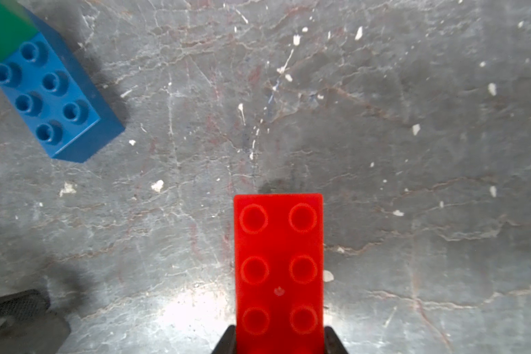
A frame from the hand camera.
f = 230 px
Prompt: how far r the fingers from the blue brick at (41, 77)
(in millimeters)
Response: The gap between the jaw tips and the blue brick at (41, 77) is about 161 millimeters.

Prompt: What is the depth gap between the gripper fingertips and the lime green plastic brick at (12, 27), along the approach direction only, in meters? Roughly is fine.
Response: Ignoring sideways offset, the lime green plastic brick at (12, 27) is ahead of the fingertips along the approach axis by 0.06 meters.

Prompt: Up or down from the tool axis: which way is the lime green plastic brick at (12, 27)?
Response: For pointing at the lime green plastic brick at (12, 27), the required vertical shift in the end effector's frame is up.

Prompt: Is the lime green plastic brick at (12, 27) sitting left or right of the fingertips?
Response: In this image, the lime green plastic brick at (12, 27) sits on the gripper's left.

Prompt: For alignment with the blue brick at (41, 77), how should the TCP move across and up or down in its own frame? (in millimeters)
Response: The in-plane displacement from the gripper axis to the blue brick at (41, 77) amounts to 118 millimeters to the left and 90 millimeters up.

